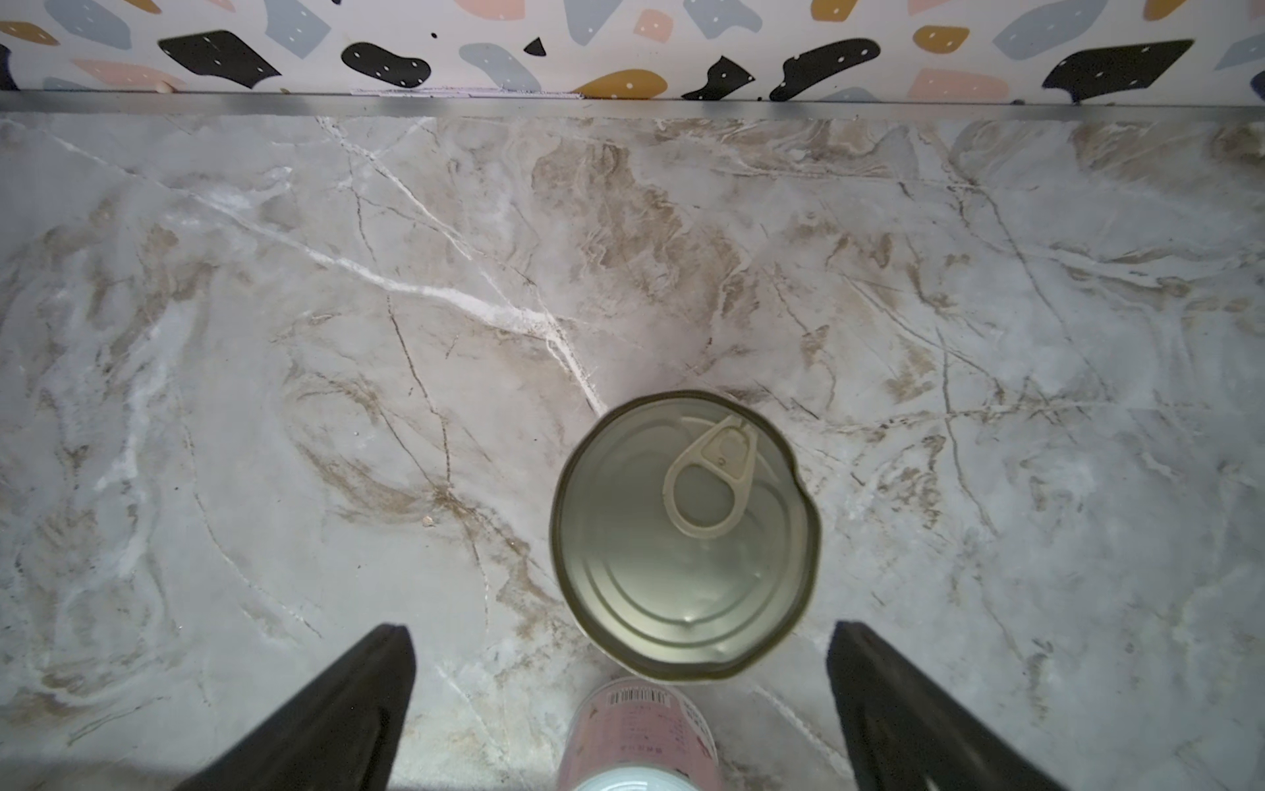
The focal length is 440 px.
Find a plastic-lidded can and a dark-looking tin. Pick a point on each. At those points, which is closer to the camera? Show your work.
Plastic-lidded can: at (639, 743), depth ≈ 16.7 cm
Dark-looking tin: at (682, 525), depth ≈ 12.2 cm
Compare the depths: 12.2 < 16.7
Answer: dark-looking tin
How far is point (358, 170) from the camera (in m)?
0.25
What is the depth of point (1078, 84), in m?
0.24
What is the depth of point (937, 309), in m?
0.23
